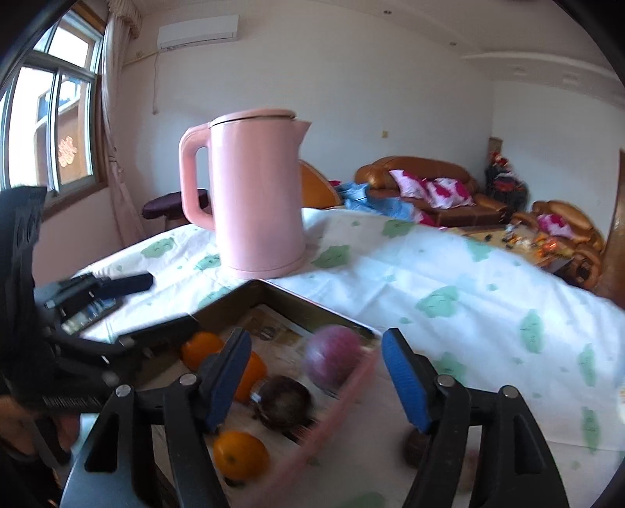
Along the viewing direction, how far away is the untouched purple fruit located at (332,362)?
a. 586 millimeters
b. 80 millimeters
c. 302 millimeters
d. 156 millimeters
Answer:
d.
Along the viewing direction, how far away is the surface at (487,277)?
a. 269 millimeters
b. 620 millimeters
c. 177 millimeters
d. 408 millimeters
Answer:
a.
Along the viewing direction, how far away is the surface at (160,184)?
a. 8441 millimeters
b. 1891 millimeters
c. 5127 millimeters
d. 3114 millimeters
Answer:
b.
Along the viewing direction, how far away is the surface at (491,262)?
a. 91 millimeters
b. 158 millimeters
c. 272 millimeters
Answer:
c.
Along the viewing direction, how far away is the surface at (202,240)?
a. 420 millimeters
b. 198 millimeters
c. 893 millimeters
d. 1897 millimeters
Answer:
a.
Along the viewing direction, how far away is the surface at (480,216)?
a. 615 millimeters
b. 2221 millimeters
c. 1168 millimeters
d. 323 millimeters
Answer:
b.
